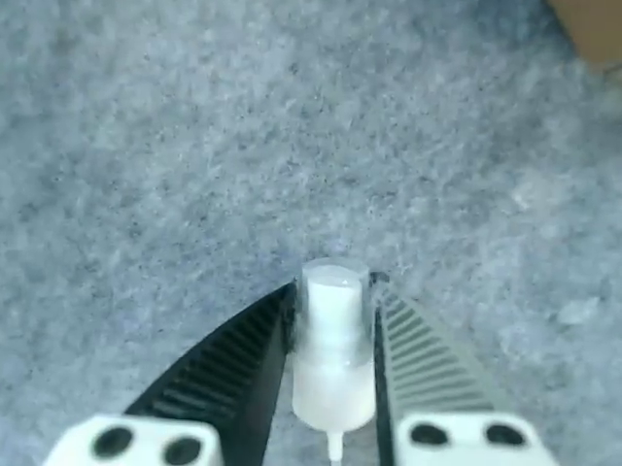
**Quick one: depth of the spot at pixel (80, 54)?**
107 millimeters

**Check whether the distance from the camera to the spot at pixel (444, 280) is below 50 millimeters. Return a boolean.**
false

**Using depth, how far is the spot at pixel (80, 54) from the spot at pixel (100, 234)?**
46 millimeters

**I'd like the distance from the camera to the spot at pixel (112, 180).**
116 millimeters

